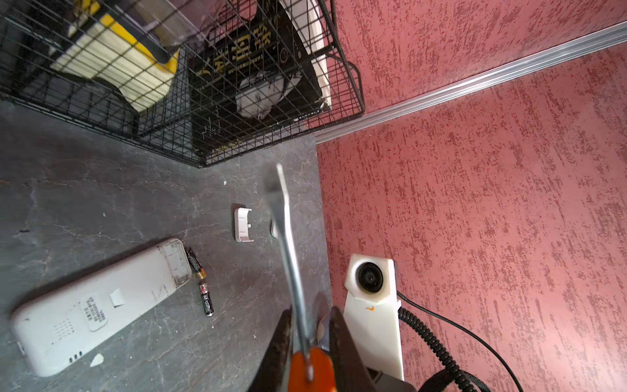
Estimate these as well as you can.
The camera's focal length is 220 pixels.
Along the tool's pointing axis, how far past the tip is the white remote control at (98, 303)?
a: 7.1 cm b: 14.4 cm
a
For the white remote control at (98, 303), what's the left/right correction for the gripper?
a: 18.2 cm left b: 18.2 cm right
a
